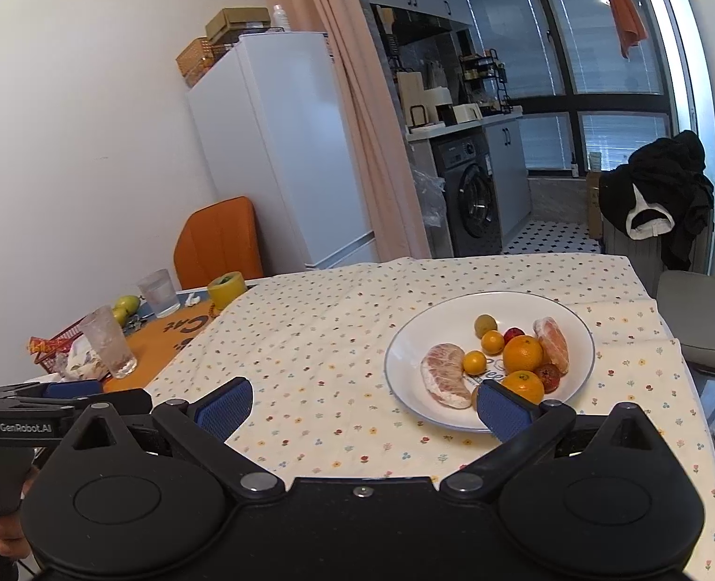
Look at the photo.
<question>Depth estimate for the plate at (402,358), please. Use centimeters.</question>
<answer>35.7cm</answer>
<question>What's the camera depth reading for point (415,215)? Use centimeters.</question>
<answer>144.9cm</answer>
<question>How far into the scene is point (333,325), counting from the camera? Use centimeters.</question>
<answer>51.2cm</answer>
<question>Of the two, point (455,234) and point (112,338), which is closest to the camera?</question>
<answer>point (112,338)</answer>
